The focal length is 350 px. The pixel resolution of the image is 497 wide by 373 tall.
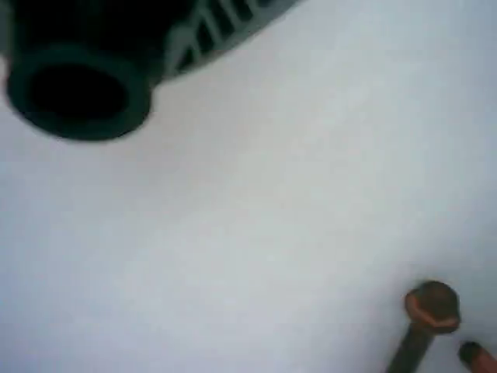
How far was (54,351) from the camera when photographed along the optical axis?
20.8cm

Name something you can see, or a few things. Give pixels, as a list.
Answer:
- short black cylindrical sleeve [78, 92]
